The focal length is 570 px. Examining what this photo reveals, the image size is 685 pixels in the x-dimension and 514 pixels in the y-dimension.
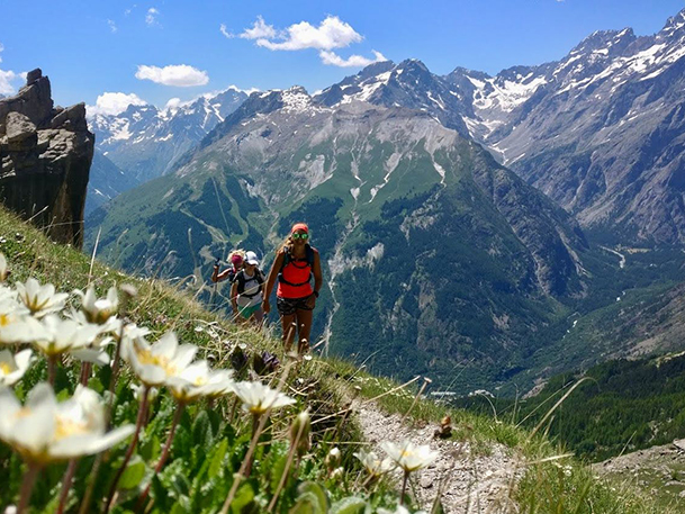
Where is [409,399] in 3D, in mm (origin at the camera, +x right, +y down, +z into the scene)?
(1298, 2752, 10944)

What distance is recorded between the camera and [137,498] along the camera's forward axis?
1.78 m

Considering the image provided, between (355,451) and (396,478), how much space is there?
0.88 meters

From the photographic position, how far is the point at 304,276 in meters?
11.7

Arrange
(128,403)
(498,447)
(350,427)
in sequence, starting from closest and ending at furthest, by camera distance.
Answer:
(128,403) → (350,427) → (498,447)

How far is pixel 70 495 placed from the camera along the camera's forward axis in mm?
1613

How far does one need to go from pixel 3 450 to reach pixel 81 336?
638mm

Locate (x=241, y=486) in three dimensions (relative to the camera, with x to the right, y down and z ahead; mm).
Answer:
(-330, 747, 1844)

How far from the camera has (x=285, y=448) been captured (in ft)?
8.18

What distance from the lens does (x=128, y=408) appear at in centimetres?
227

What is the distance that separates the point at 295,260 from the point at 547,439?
19.2 ft

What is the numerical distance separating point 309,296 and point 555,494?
6.92 m

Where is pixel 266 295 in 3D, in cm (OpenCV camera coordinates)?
(-160, 80, 1187)

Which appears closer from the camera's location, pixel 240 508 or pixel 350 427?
pixel 240 508

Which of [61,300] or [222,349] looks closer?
[61,300]

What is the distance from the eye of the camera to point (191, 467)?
208 cm

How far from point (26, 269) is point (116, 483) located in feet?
20.7

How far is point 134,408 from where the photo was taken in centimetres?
228

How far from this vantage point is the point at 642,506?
679 cm

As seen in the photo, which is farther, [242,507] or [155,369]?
[242,507]

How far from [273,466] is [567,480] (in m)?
5.77

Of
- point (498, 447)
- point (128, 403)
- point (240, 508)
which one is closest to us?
point (240, 508)

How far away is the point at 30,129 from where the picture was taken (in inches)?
1079
